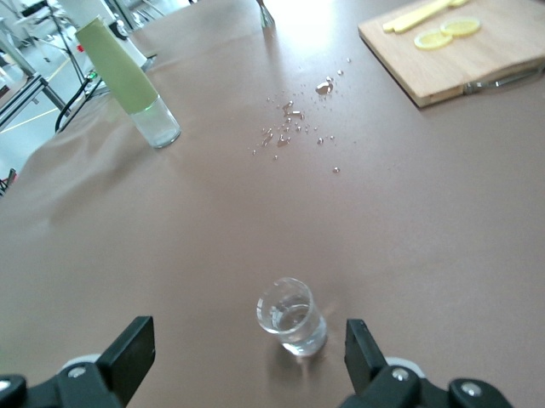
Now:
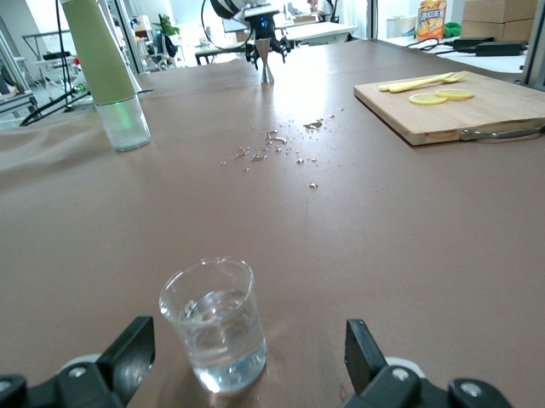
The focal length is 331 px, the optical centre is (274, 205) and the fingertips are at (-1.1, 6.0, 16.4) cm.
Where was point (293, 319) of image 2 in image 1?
[339, 299]
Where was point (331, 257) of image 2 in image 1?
[359, 243]
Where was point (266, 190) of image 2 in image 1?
[297, 180]
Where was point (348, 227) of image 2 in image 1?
[369, 212]
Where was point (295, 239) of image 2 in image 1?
[329, 229]
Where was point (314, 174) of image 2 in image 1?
[335, 156]
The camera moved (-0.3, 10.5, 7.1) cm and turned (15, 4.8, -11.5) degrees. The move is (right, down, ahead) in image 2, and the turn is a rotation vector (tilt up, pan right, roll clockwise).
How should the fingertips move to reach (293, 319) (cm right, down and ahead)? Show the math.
Match in image 1: (339, 299)
Lens distortion: small
With the camera's turn undone = (339, 299) rotated by (-15, -4.8, 11.5) degrees = (285, 411)
Disparity in y = 411 - 319 = 92 px
Pixels from centre = 411 - 205 = 206 px
Depth = (focal length · move down - pixels from centre · move ahead) / disparity = (331 · 10.5 - 206 · 7.1) / 92 = (3475.5 - 1462.6) / 92 = 2012.9 / 92 = 21.9 cm
Right of the camera = (x - centre x) · depth / focal length = (293 - 274) · 21.9 / 331 = 1.3 cm
Down from the camera = (y - centre y) · depth / focal length = (319 - 205) · 21.9 / 331 = 7.5 cm
Offset = (right, down, depth) - fingertips = (1.3, 7.5, 21.9) - (-1.1, 6.0, 16.4) = (2.4, 1.5, 5.5) cm
Between the fingers? no
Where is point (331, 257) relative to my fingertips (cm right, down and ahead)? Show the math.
Match in image 1: (359, 243)
Lens distortion: small
With the camera's turn undone = (359, 243) rotated by (-15, -4.8, 11.5) degrees = (316, 349)
Disparity in y = 349 - 257 = 92 px
Pixels from centre = 349 - 205 = 144 px
Depth = (focal length · move down - pixels from centre · move ahead) / disparity = (331 · 10.5 - 144 · 7.1) / 92 = (3475.5 - 1022.4) / 92 = 2453.1 / 92 = 26.7 cm
Right of the camera = (x - centre x) · depth / focal length = (331 - 274) · 26.7 / 331 = 4.6 cm
Down from the camera = (y - centre y) · depth / focal length = (257 - 205) · 26.7 / 331 = 4.2 cm
Offset = (right, down, depth) - fingertips = (4.6, 4.2, 26.7) - (-1.1, 6.0, 16.4) = (5.7, -1.8, 10.3) cm
Between the fingers? no
